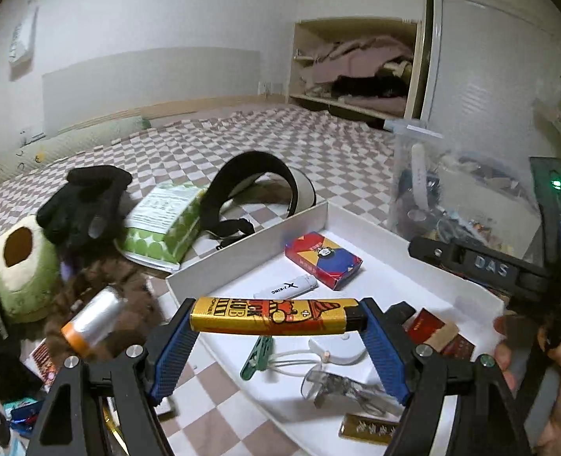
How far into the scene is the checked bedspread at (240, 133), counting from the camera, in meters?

Roughly 0.822 m

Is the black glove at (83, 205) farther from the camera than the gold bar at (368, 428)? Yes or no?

Yes

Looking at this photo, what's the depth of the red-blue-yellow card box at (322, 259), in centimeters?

Roughly 30.0 cm

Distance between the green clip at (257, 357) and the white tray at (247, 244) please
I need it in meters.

Roughly 0.135 m

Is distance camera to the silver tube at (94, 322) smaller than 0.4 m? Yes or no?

Yes

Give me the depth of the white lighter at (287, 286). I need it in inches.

Roughly 10.7 in

